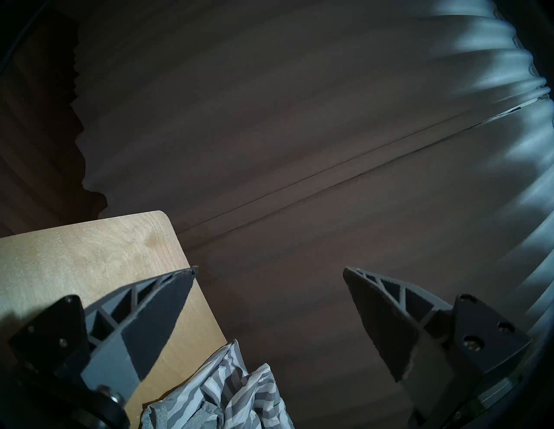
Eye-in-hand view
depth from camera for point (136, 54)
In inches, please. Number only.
34.0
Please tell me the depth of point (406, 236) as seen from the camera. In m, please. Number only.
0.795
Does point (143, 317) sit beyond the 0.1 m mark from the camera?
no
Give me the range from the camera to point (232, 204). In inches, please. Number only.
34.7
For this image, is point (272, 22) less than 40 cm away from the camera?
no
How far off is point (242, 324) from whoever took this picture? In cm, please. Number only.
93.7
